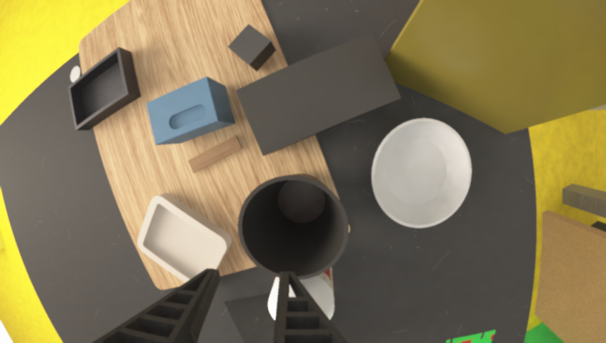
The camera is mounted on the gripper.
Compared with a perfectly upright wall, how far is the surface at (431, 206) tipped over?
Around 45 deg.
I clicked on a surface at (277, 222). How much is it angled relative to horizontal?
Around 83 deg.
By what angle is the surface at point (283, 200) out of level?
Around 0 deg.
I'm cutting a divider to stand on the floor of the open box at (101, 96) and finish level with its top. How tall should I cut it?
Around 2.1 cm.
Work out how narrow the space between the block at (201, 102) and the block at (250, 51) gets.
Around 3.2 cm.
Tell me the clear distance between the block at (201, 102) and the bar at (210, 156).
Around 1.2 cm.
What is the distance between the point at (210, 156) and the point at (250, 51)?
Around 11.4 cm.
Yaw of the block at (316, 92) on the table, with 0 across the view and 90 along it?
Around 23 deg.
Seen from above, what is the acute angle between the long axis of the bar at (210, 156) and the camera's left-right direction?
Around 25 deg.
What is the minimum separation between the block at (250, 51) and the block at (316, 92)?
Around 2.5 cm.
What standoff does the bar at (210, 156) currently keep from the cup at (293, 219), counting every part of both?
Around 5.2 cm.
